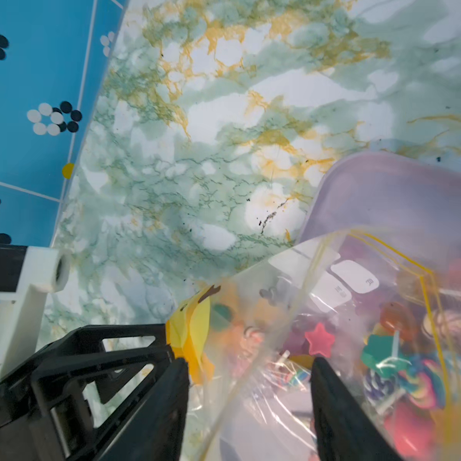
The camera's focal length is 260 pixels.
<question>Is the lilac tray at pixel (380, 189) found on the right side of the jaws from the camera's view?</question>
<answer>Yes</answer>
<question>From the hand camera, give the lilac tray's vertical offset from the gripper centerline. Give it in cm.</question>
<answer>2.8 centimetres up</answer>
<question>How far forward until the jaws are level with the ziploc bag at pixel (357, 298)? Give it in cm.</question>
<answer>Roughly 8.0 centimetres</answer>
<question>Sideways distance, fingertips to the ziploc bag? Give it in cm.</question>
<answer>8.0 centimetres to the right</answer>
<question>Estimate how much forward motion is left before the fingertips come level with the lilac tray. Give it in cm.</question>
<answer>Roughly 11.1 centimetres</answer>
